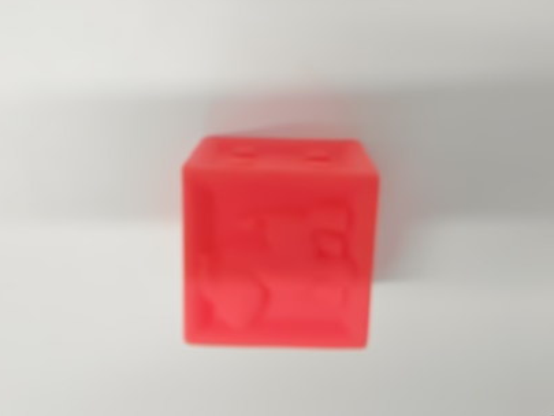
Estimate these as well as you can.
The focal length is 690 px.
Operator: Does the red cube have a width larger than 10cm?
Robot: no
